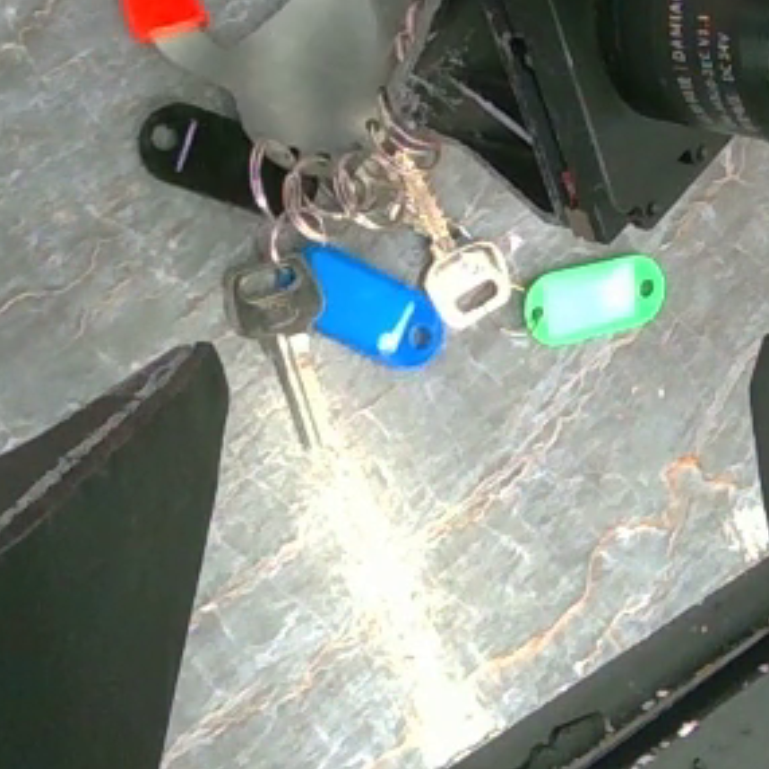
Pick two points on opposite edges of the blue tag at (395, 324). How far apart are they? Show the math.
Real size: about 3.8 cm
Opposite edges: (319, 286), (439, 346)
Apparent size = sqrt((439 - 319)^2 + (346 - 286)^2) = 134 px
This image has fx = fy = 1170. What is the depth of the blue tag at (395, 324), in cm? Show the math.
Distance = focal length * real size / apparent size = 1170 * 3.8 / 134 = 33.2 cm
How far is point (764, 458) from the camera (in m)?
0.146
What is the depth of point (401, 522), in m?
0.318
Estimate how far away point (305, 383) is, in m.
0.312
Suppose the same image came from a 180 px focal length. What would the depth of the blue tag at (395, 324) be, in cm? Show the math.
Distance = focal length * real size / apparent size = 180 * 3.8 / 134 = 5.1 cm
